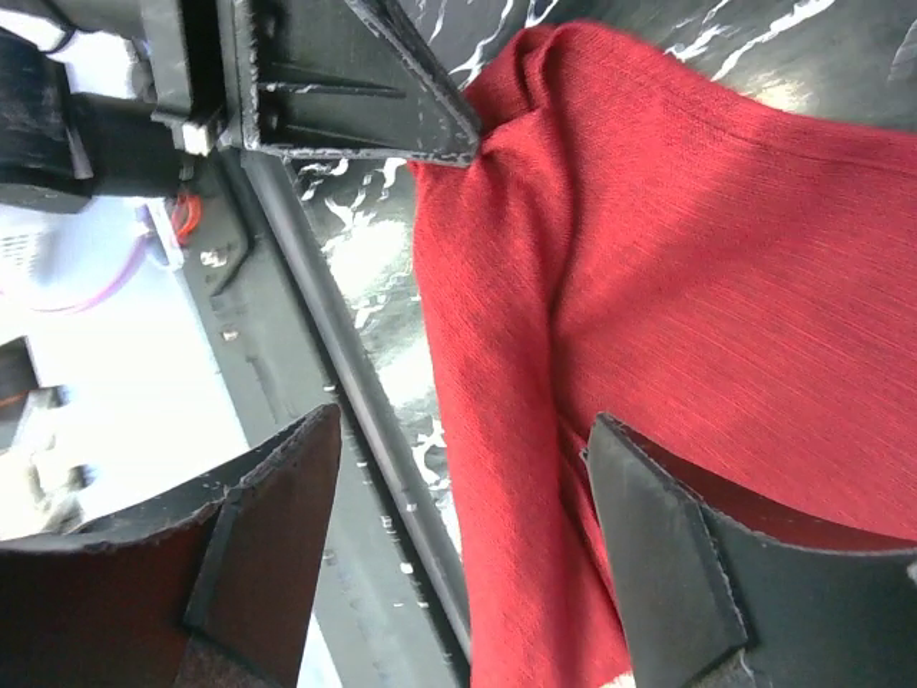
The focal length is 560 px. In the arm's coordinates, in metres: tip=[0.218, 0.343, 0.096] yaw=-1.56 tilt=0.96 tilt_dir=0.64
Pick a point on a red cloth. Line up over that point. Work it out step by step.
Red cloth: pixel (669, 254)
Where the gripper would land: (603, 376)
Error right in the image: about 0.024 m
Error up in the image: about 0.045 m
Image right, in the arm's axes = (cos(yaw), sin(yaw)) = (cos(-1.56), sin(-1.56)) = (0.011, -1.000)
Image up, in the arm's axes = (-sin(yaw), cos(yaw)) = (1.000, 0.011)
Move = error right * image right + error up * image up = 0.024 * (0.011, -1.000) + 0.045 * (1.000, 0.011) = (0.045, -0.024) m
Goal = tip + move = (0.218, 0.343) + (0.045, -0.024) = (0.263, 0.319) m
Distance to move = sqrt(0.045^2 + (-0.024)^2) = 0.051 m
Lined up already (within 0.02 m)? 0.051 >= 0.02, so no
